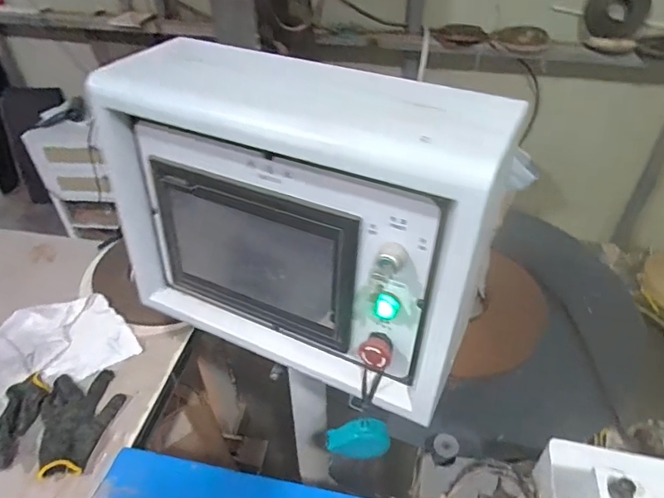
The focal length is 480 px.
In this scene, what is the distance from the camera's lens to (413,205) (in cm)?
43.9

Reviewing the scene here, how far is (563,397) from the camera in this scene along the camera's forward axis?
2.876ft

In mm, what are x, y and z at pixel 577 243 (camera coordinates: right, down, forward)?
(618, -14, 1181)

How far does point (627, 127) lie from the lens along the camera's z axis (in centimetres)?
211.4

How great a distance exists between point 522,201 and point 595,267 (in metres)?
1.475

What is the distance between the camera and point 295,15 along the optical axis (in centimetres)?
202.9

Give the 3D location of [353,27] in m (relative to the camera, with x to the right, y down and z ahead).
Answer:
(0.101, -1.000, 2.149)

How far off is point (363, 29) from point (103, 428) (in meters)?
1.921

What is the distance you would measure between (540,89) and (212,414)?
1.866m

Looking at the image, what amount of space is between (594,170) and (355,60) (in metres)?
1.281

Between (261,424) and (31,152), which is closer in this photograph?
(261,424)

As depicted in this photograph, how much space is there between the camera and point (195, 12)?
2212 mm

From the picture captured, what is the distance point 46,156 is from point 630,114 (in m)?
2.771

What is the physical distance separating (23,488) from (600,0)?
2323mm

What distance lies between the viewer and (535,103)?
216.9 cm

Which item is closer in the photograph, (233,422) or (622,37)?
(233,422)

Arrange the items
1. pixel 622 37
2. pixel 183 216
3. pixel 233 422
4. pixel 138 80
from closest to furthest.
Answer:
1. pixel 138 80
2. pixel 183 216
3. pixel 233 422
4. pixel 622 37

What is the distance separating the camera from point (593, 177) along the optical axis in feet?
7.607

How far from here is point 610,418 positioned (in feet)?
2.717

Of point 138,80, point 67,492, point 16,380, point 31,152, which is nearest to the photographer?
point 138,80

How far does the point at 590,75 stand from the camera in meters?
1.997

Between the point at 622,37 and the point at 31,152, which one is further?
the point at 31,152

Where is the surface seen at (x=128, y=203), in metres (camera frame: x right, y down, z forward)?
(-0.259, -0.058, 0.612)
